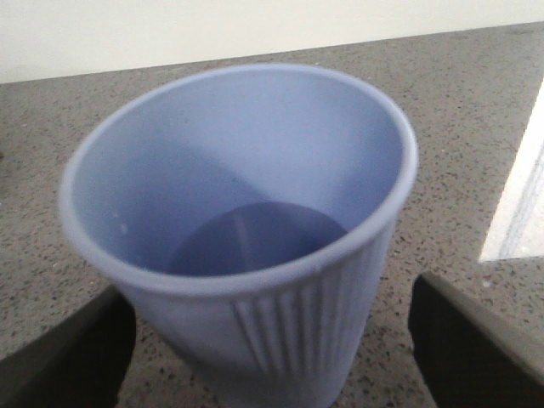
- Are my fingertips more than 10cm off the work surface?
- no
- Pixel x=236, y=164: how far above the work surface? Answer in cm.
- 7.5cm
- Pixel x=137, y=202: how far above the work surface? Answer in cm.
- 8.5cm
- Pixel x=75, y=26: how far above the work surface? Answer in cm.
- 4.0cm
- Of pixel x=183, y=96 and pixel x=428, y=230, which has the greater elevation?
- pixel x=183, y=96
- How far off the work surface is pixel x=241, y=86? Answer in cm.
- 10.2cm
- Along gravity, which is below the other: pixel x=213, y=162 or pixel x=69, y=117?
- pixel x=69, y=117
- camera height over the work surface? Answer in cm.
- 16.4cm
